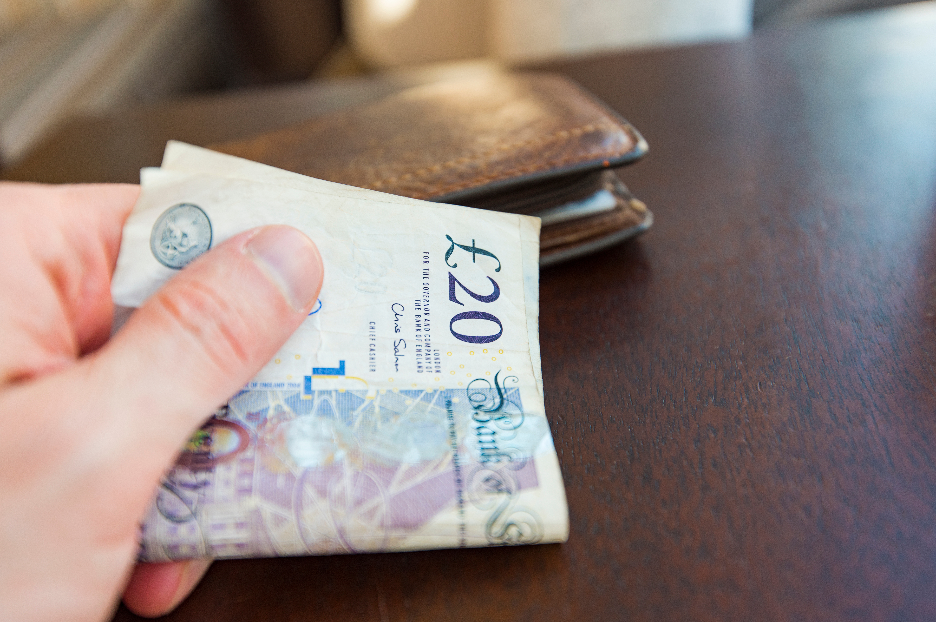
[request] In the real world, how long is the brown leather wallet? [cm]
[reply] 10.6 centimetres.
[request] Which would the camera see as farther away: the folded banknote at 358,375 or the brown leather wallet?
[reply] The brown leather wallet.
